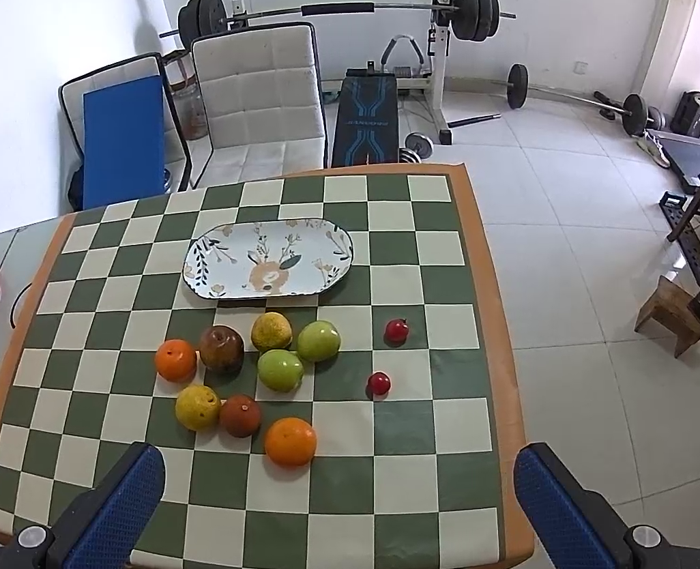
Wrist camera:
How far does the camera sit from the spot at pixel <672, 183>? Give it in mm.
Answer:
1947
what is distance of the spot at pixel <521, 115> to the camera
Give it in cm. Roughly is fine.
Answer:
225
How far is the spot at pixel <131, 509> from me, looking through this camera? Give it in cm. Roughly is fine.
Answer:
8
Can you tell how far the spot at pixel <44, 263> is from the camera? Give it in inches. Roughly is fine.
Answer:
28
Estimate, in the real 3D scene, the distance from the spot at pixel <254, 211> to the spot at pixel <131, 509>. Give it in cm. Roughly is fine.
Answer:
71
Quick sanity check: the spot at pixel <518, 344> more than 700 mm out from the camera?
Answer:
Yes
